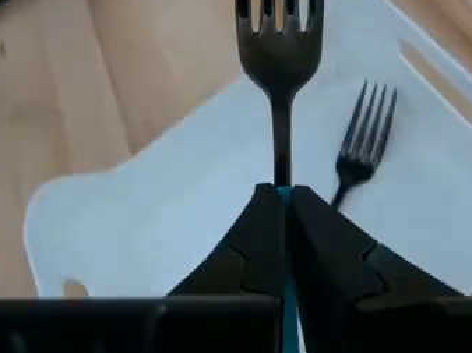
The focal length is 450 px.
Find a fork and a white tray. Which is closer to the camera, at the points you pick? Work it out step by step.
Fork: at (365, 143), depth: about 25.1 cm
White tray: at (461, 204), depth: about 22.5 cm
Compare the depths: 22.5 < 25.1
Answer: white tray
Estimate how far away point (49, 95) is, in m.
0.36
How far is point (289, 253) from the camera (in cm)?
8.8
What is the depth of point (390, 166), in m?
0.24
